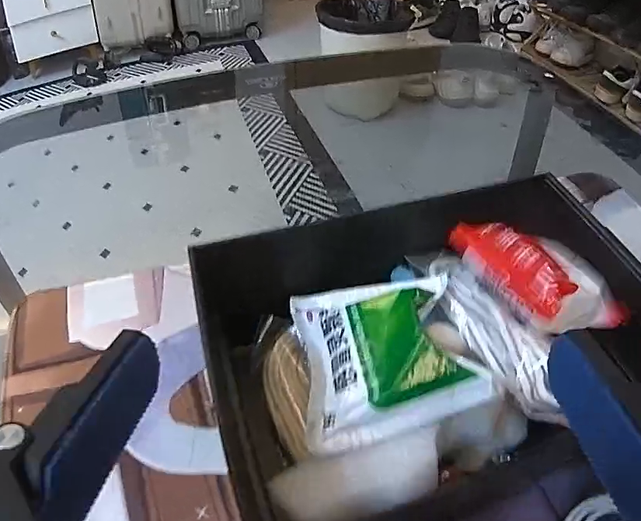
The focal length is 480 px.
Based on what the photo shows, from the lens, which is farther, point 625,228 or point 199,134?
point 199,134

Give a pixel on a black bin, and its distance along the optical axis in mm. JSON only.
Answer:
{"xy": [234, 294], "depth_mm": 204}

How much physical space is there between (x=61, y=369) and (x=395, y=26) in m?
1.066

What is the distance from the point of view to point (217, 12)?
155.7 centimetres

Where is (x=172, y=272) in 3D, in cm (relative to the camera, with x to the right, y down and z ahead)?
(-8.7, 0.9, 27.3)

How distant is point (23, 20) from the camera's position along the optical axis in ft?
4.374

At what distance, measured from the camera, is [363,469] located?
0.472 ft

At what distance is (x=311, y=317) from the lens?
0.203m

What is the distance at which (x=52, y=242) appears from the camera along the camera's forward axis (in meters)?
0.296

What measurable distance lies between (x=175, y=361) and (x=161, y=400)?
0.023 m

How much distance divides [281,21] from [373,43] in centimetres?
98.9

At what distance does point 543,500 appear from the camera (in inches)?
6.86

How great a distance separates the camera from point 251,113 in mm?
429

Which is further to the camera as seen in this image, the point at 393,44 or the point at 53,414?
the point at 393,44

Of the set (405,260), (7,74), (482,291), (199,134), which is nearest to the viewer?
(482,291)

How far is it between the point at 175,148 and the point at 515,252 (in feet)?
0.987

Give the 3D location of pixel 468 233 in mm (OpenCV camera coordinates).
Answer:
(63, -11, 197)

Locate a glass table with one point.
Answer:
(109,177)

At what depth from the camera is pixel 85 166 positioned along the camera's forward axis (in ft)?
1.200
